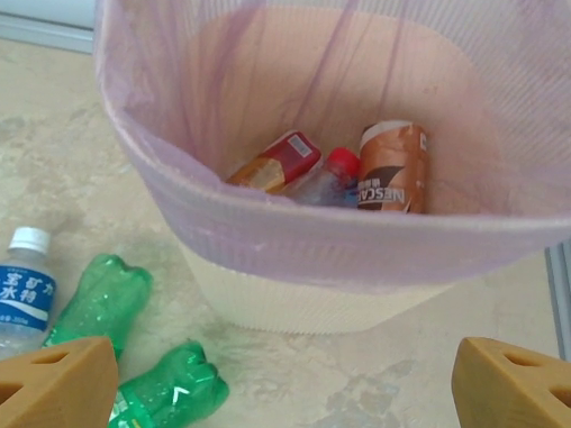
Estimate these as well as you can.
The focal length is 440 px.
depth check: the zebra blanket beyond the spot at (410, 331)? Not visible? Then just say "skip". skip
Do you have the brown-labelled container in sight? yep
